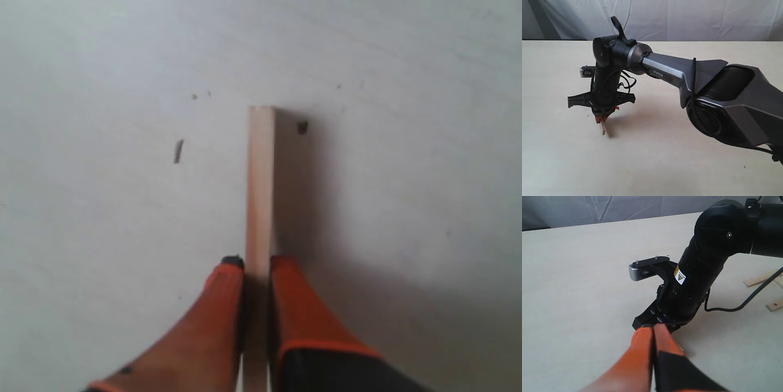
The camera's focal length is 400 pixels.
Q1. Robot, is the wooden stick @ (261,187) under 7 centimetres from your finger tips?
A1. yes

